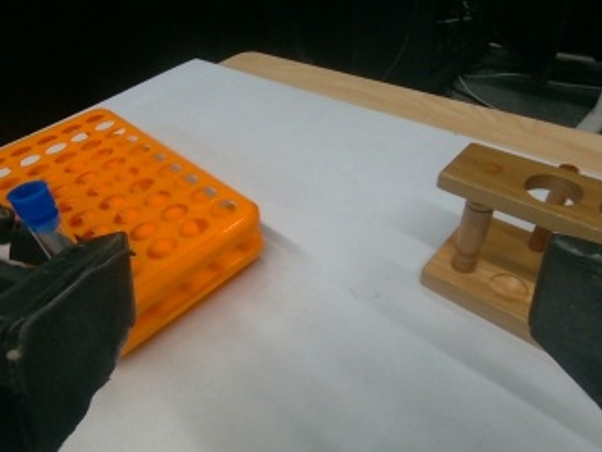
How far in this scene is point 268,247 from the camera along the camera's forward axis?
294mm

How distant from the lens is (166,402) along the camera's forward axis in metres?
0.22

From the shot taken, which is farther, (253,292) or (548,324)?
(253,292)

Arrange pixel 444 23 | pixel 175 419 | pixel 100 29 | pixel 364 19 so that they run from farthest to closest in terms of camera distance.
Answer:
1. pixel 444 23
2. pixel 364 19
3. pixel 100 29
4. pixel 175 419

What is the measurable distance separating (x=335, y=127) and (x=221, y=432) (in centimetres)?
29.8

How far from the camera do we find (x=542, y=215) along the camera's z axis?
0.575ft

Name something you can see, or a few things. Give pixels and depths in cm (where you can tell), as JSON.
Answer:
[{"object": "white tabletop", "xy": [343, 311], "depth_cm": 24.8}, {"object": "wooden rack", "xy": [550, 226]}]

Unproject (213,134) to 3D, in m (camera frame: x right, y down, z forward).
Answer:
(-0.091, -0.095, 0.423)

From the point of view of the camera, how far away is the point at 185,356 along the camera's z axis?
23.5 centimetres

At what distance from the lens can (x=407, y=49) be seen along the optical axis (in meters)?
1.49

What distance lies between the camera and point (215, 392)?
21.7 centimetres

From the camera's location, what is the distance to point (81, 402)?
0.07 meters

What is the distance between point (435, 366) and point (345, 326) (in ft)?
0.17

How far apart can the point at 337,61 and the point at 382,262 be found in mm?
1454

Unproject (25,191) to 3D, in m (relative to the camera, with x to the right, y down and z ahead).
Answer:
(-0.118, -0.015, 0.170)

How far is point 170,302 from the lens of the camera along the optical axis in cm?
23.7

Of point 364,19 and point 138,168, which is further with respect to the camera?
point 364,19
